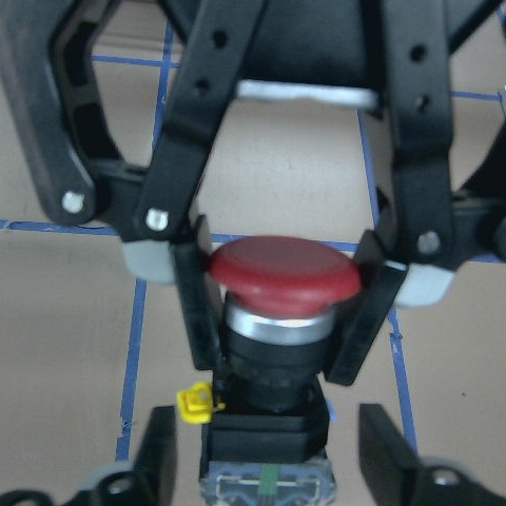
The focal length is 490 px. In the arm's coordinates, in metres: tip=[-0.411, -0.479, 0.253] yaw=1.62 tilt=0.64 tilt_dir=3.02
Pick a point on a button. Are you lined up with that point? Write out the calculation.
Button: at (283, 277)
Going straight down, the gripper lands at: (265, 430)
Offset right in the picture ≈ -0.006 m (as if seen from straight overhead; perspective puts the point's pixel right of the landing spot)
Offset up in the picture ≈ 0.022 m
Picture right, in the arm's axes = (cos(yaw), sin(yaw)) = (cos(1.62), sin(1.62)) = (-0.049, 0.999)
Picture up, in the arm's axes = (-sin(yaw), cos(yaw)) = (-0.999, -0.049)
Move = offset right · picture right + offset up · picture up = -0.006 · (-0.049, 0.999) + 0.022 · (-0.999, -0.049) = (-0.022, -0.007) m
New position = tip + move = (-0.411, -0.479) + (-0.022, -0.007) = (-0.433, -0.486) m
Distance to move = √((-0.022)² + (-0.007)²) = 0.023 m
Lined up (within 0.02 m)? 0.023 ≥ 0.02, so no
